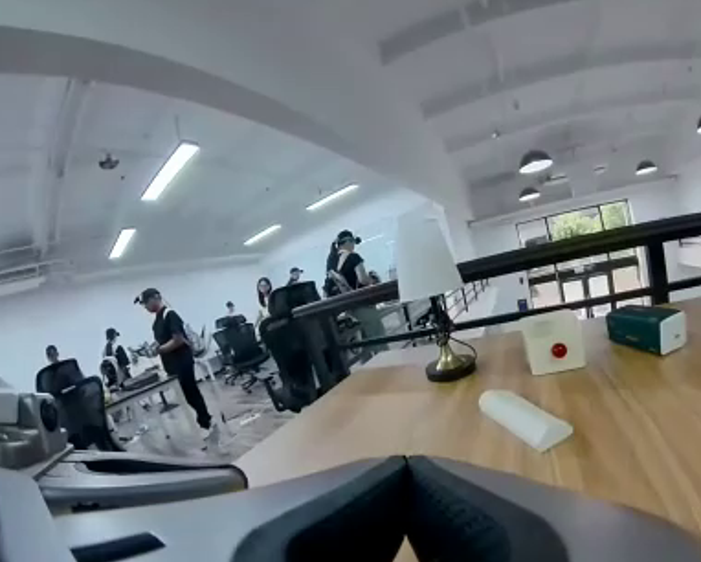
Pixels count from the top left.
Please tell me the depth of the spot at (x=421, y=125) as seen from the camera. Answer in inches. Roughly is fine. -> 159
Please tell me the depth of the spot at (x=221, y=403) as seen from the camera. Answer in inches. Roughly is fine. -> 159
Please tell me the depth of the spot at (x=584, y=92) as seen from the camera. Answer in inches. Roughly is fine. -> 120
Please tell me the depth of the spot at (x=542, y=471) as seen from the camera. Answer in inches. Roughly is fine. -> 9
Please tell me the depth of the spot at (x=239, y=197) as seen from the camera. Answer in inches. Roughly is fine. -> 201
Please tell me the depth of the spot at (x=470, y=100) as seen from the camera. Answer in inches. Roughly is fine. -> 142
